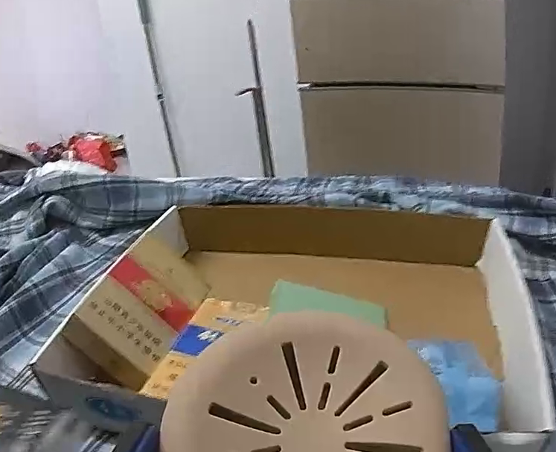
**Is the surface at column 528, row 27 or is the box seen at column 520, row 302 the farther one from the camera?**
surface at column 528, row 27

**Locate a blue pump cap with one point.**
blue pump cap not visible

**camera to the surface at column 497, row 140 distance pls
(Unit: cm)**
106.4

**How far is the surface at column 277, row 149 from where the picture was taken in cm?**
164.9

